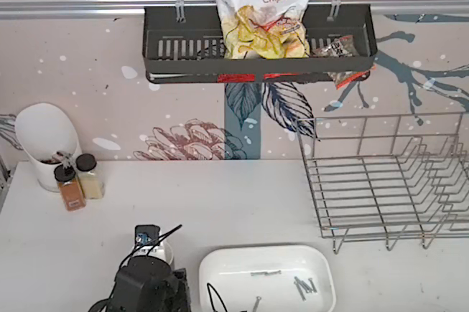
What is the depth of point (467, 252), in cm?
108.6
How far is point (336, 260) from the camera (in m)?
1.077
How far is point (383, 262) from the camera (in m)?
1.077
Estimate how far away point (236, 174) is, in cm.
125.7
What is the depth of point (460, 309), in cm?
99.6
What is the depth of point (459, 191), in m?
1.140
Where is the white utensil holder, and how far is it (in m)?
(46, 131), 1.139 m
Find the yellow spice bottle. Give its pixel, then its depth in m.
(86, 161), 1.125 m
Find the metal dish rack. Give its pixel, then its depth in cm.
(427, 178), 112.6 cm
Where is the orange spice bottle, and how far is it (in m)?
(72, 189), 1.123 m
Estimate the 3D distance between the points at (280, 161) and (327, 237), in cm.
25.8
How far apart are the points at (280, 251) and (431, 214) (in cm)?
33.8
